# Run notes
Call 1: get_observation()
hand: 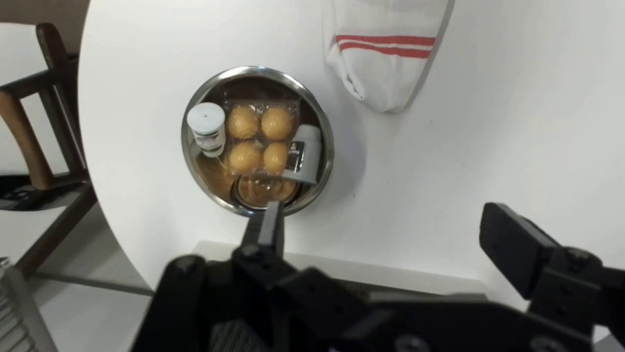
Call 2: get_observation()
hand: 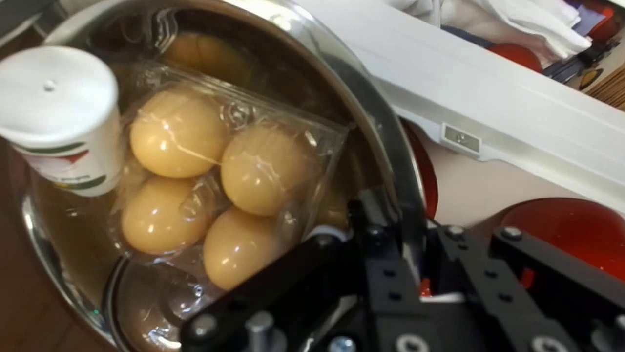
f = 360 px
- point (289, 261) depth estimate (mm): 110
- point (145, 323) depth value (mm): 213
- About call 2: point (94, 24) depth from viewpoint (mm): 165
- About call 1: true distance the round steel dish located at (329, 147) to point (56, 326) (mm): 811
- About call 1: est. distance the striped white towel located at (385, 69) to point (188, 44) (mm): 272
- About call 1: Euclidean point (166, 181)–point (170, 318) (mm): 535
